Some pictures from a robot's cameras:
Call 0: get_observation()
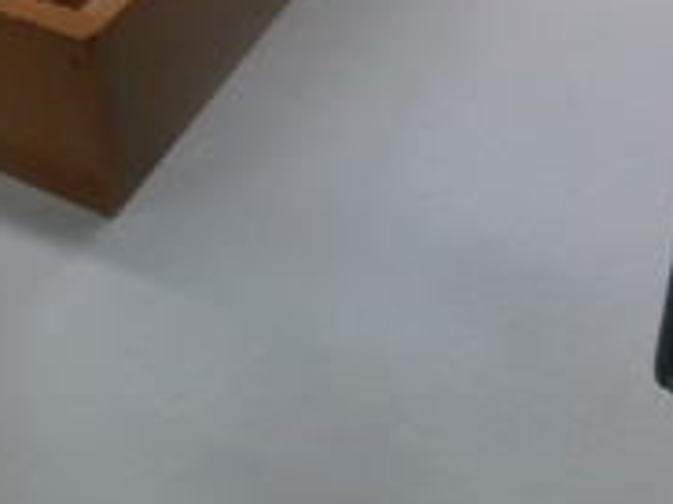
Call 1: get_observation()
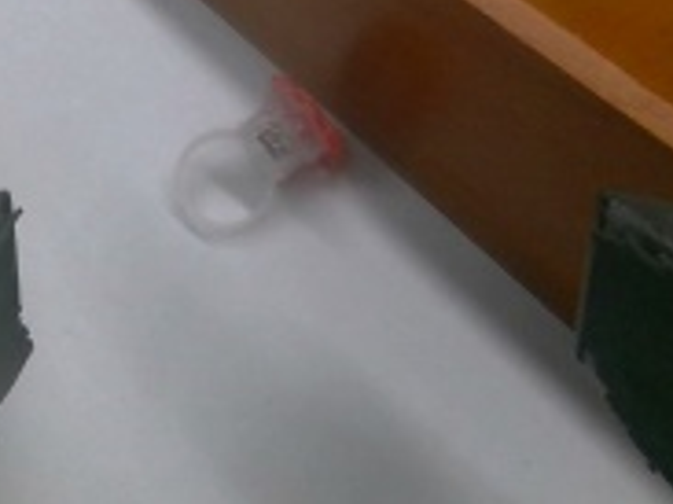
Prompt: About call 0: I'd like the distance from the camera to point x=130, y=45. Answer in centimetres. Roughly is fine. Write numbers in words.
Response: Fifteen centimetres.

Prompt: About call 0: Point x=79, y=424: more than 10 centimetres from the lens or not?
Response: Yes.

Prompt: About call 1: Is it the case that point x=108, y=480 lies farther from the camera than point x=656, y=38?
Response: No.

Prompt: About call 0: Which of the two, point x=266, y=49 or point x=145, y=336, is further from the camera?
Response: Point x=266, y=49.

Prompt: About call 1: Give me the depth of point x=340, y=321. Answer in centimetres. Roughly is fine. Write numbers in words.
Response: Fifteen centimetres.

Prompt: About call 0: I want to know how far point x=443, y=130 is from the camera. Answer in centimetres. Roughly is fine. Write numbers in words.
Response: Twenty centimetres.

